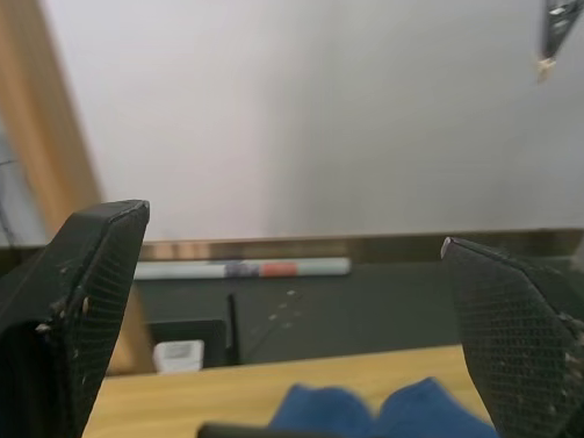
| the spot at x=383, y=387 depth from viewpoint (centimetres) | 32.1 |
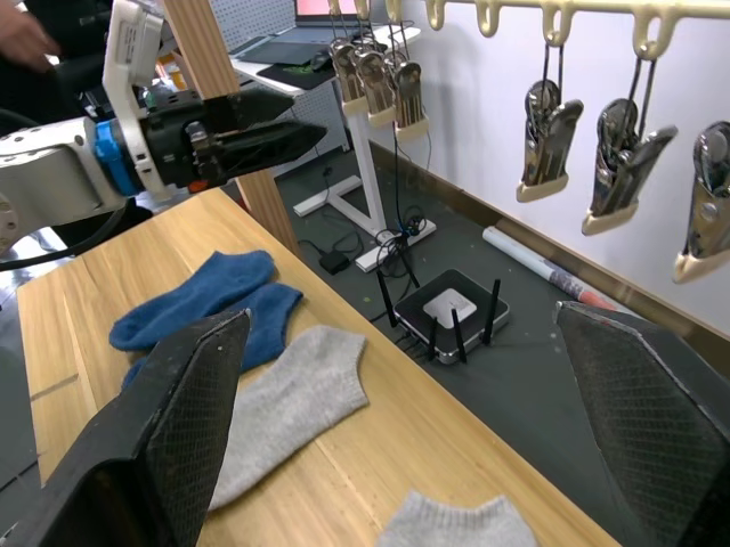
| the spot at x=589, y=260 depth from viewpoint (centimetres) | 115.1 |
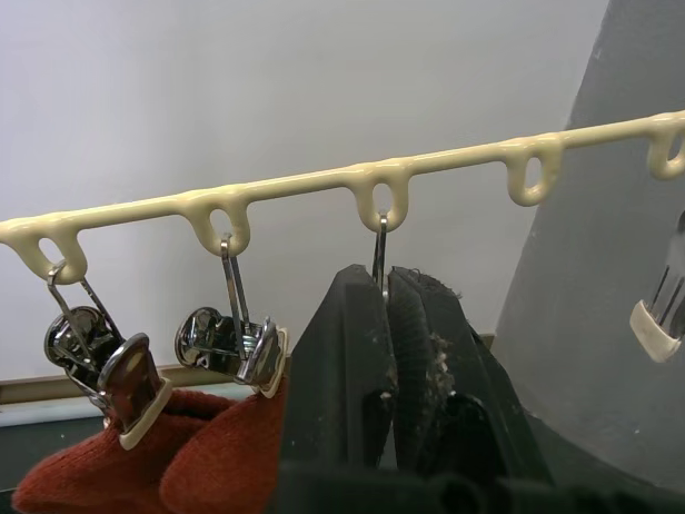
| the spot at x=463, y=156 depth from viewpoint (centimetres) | 12.2 |
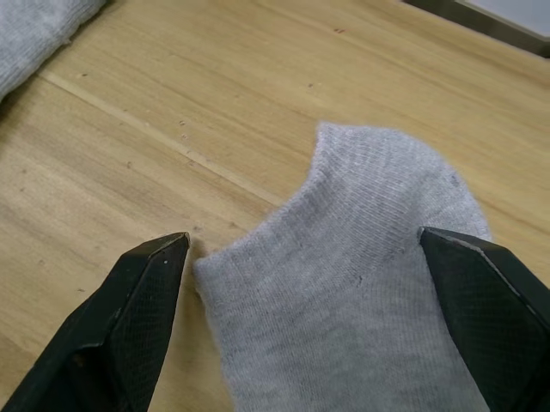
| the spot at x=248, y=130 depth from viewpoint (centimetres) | 12.5 |
